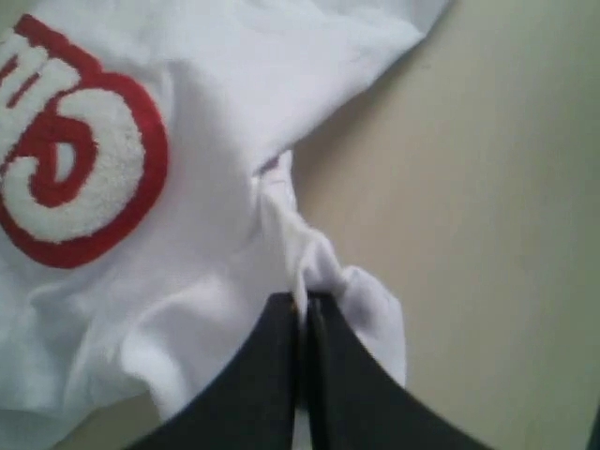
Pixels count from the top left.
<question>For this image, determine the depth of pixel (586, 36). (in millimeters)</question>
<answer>331</answer>
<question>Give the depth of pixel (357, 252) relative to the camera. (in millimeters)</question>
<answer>288</answer>
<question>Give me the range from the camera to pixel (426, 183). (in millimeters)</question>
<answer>300</answer>
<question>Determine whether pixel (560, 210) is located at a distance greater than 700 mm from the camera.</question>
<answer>No.</answer>
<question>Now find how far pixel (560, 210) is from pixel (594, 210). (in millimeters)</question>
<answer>27</answer>
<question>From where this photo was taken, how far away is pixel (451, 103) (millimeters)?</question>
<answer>312</answer>
